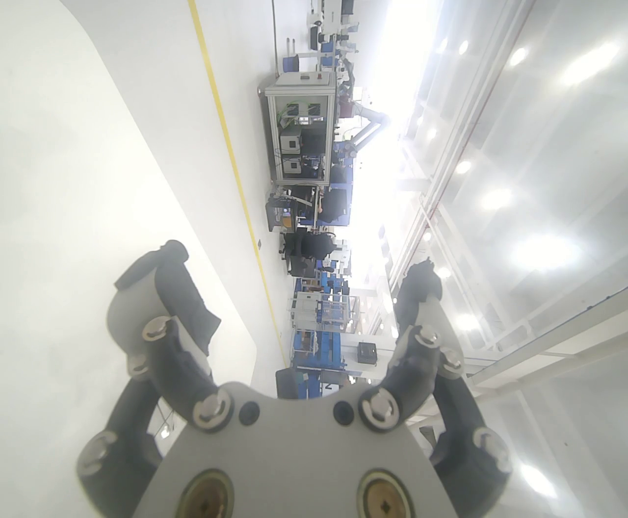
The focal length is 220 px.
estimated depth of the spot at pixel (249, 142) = 2.37 m
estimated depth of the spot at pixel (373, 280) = 6.90 m
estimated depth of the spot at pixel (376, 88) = 5.80 m
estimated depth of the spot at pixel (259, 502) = 0.05 m
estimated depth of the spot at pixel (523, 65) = 3.62 m
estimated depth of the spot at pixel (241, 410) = 0.06 m
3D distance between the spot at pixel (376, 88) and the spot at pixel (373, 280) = 5.32 m
